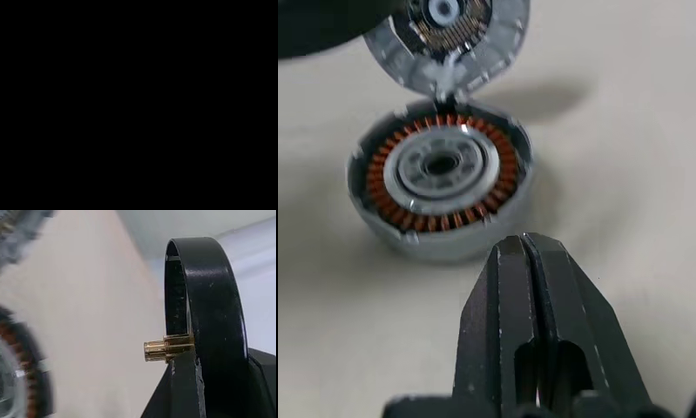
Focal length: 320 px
What's nearer the camera in this picture, pixel (x=16, y=334) or pixel (x=210, y=288)? Answer in a sentence.

Looking at pixel (x=16, y=334) and pixel (x=210, y=288), the camera sits closer to pixel (x=210, y=288).

Let me know whether pixel (x=213, y=293) is farther from the camera than 6.9 inches. (yes/no)

no

How far away from the viewer does the small brass pin at (x=169, y=347) sit? Answer in a sentence.

The small brass pin at (x=169, y=347) has a depth from the camera of 4.5 inches.

Pixel (x=22, y=329) is it farther from camera than pixel (x=30, y=211)? (yes/no)

yes

Estimate the distance between the camera and pixel (x=35, y=413). Answer in a sentence.

Relative to the camera, pixel (x=35, y=413) sits at a depth of 7.3 inches.

Where along the depth axis is pixel (x=13, y=259), counting from the camera? Answer in a sentence.

From where the picture was taken, pixel (x=13, y=259) is about 7.0 inches away.

How far do you reckon the small brass pin at (x=169, y=347) is from pixel (x=30, y=211)? Answer in a sentence.

Going straight from the small brass pin at (x=169, y=347) to pixel (x=30, y=211) covers 4.2 inches.

